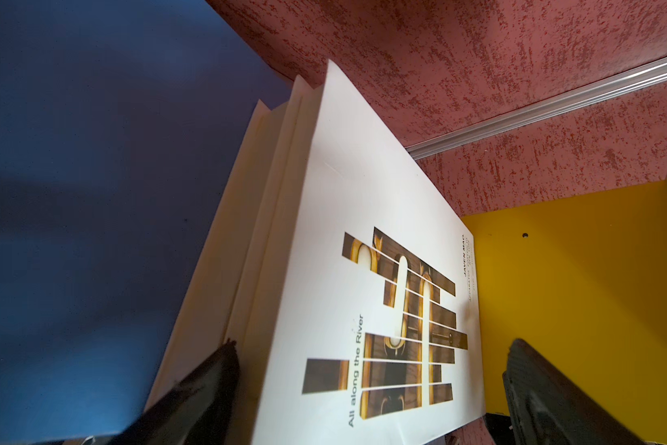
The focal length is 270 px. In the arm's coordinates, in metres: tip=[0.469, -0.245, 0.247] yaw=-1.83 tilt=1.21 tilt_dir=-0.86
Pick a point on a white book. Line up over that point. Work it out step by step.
White book: pixel (350, 314)
Spot straight below the gripper: (322, 356)
Error right in the image ≈ 0.017 m
Error up in the image ≈ 0.015 m
Image right, in the arm's axes = (cos(yaw), sin(yaw)) = (cos(-1.83), sin(-1.83)) = (-0.256, -0.967)
Image up, in the arm's axes = (-sin(yaw), cos(yaw)) = (0.967, -0.256)
Move = error right × image right + error up × image up = 0.017 × (-0.256, -0.967) + 0.015 × (0.967, -0.256) = (0.010, -0.020) m
New position = tip + move = (0.469, -0.245) + (0.010, -0.020) = (0.479, -0.265) m
Length of the move = √(0.010² + (-0.020)²) = 0.022 m
Lined up before moving (within 0.02 m)? 0.022 ≥ 0.02, so no
